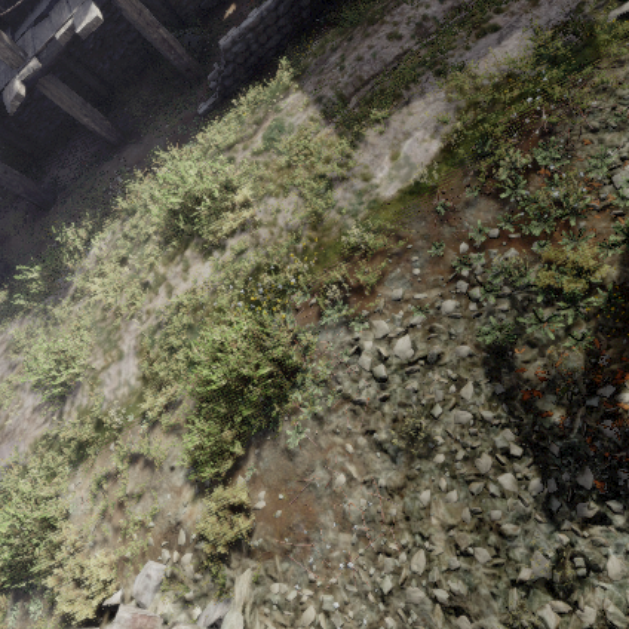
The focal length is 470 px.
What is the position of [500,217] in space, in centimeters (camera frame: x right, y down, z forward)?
(225, -117, 548)

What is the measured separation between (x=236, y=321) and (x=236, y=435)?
1674 mm

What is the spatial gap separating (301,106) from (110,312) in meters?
4.92

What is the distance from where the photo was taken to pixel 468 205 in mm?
5858

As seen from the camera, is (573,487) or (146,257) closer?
(573,487)

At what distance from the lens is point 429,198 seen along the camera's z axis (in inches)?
245

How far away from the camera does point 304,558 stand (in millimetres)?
5304

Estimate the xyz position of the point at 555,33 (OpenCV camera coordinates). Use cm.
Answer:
(324, -377, 596)

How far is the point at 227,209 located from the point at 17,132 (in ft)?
25.7

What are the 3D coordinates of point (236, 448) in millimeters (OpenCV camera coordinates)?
(-955, 1697, 6220)

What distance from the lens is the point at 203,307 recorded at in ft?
24.8

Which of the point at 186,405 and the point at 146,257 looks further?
the point at 146,257

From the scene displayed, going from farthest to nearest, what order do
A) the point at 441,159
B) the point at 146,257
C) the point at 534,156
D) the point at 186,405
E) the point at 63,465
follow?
the point at 146,257
the point at 63,465
the point at 186,405
the point at 441,159
the point at 534,156

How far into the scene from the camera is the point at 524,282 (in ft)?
16.5

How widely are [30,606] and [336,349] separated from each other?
5.60 m

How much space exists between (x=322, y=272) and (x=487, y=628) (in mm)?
4463

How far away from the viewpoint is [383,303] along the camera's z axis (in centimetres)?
595

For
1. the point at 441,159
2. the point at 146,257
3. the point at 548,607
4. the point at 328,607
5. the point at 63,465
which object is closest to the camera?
the point at 548,607

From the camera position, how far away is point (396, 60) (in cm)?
746

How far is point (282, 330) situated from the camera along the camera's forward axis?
20.3 feet

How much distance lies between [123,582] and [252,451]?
2389 mm

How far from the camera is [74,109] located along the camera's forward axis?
1047cm

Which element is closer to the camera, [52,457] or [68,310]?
[52,457]
